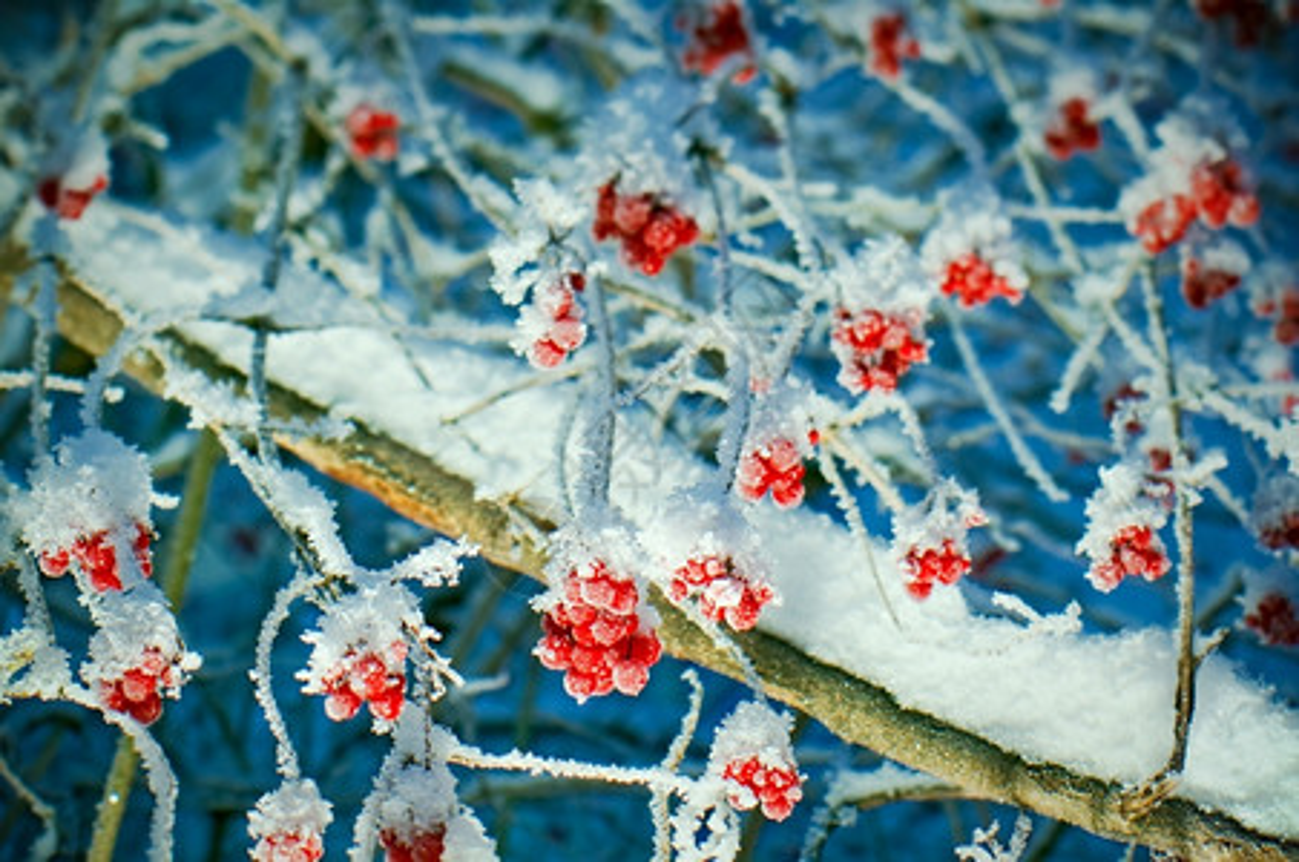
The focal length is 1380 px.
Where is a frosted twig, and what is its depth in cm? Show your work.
Pixel: (1004, 415)
Opposite edges: (949, 314), (1056, 501)
Span in pixels = sqrt((1056 - 949)^2 + (501 - 314)^2) = 215 px
True span: about 6.8 cm
Depth = focal length * true span / span in pixels = 1380 * 6.8 / 215 = 43.6 cm
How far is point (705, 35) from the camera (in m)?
0.458
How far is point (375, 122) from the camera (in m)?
0.538
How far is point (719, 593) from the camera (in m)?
0.296
